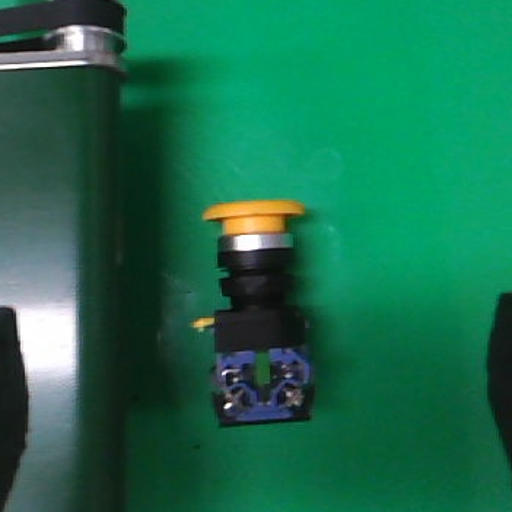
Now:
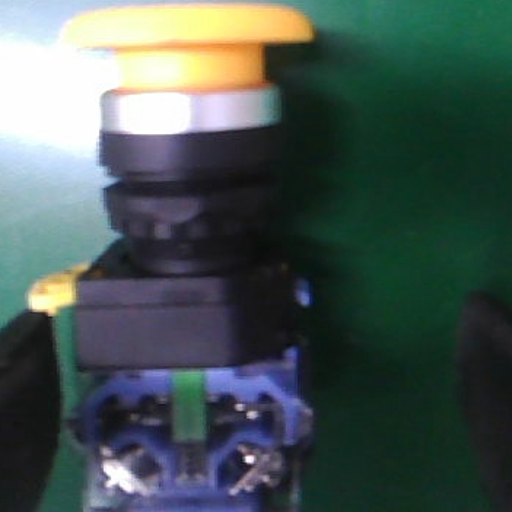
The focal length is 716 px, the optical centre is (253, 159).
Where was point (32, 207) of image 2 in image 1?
out of view
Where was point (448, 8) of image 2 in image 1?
out of view
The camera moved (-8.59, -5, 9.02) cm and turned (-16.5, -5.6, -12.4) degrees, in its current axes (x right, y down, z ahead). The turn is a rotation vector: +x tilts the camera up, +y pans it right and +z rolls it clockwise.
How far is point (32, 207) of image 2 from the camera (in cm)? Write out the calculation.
In image 1: out of view, so can't triangulate
Estimated depth ~ 13.5 cm
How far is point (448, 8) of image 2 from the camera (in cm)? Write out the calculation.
In image 1: out of view, so can't triangulate
Estimated depth ~ 13.1 cm
